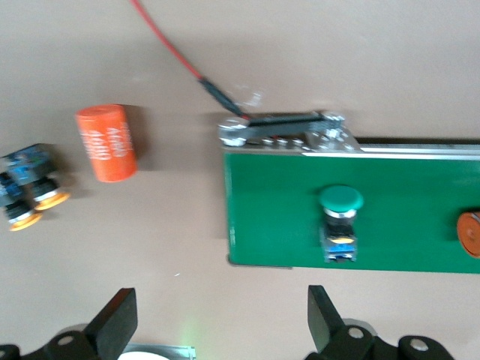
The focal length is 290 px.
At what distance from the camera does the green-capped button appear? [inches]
Approx. 11.5 inches
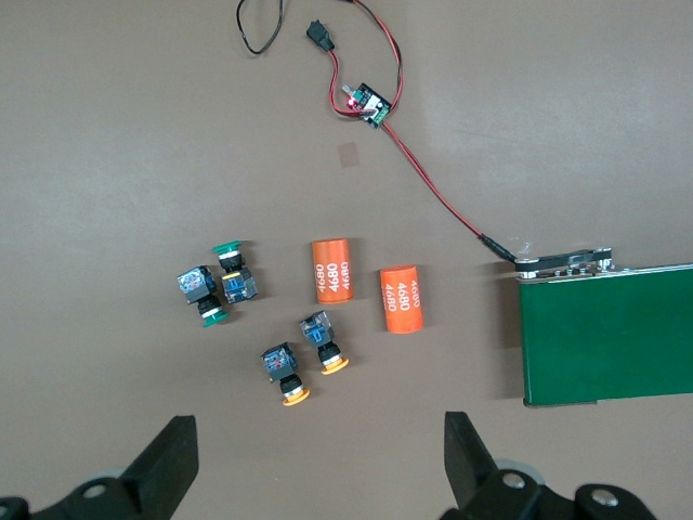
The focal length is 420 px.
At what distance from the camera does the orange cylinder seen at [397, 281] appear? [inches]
Approx. 20.4 inches
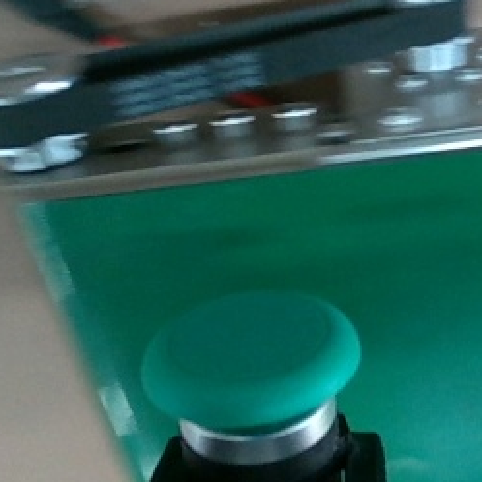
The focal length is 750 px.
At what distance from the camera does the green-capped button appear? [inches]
Approx. 5.3 inches
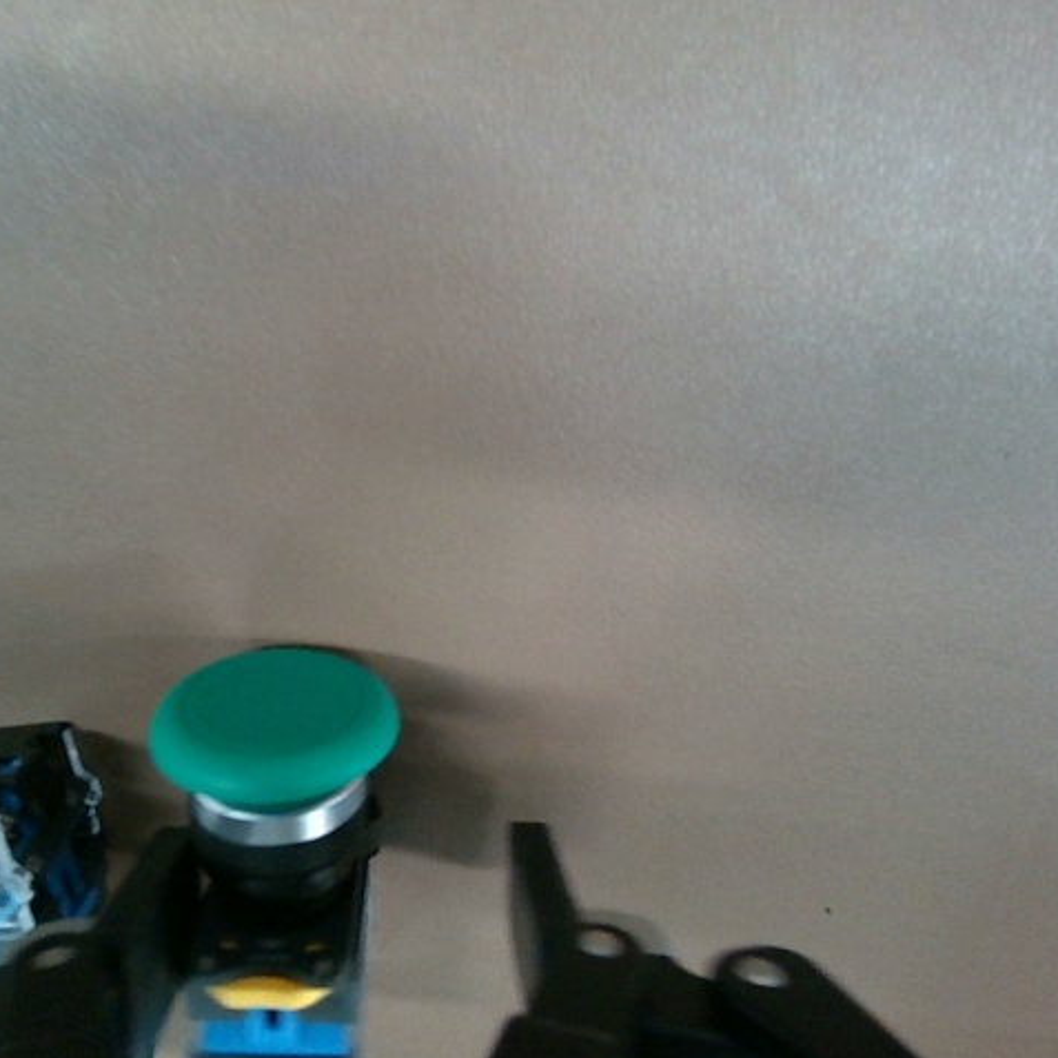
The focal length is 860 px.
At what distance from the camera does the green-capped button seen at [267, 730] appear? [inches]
Approx. 5.2 inches
